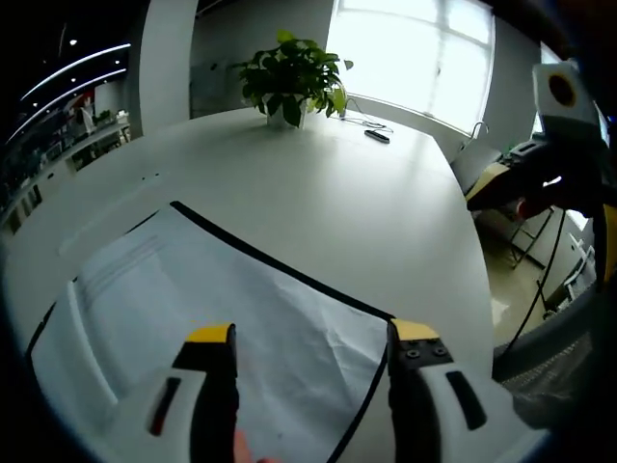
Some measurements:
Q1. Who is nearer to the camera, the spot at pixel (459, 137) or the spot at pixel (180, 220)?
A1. spot at pixel (180, 220)

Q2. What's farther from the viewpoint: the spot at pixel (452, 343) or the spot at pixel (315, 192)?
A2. spot at pixel (315, 192)

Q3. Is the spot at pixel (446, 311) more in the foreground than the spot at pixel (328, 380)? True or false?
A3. False.

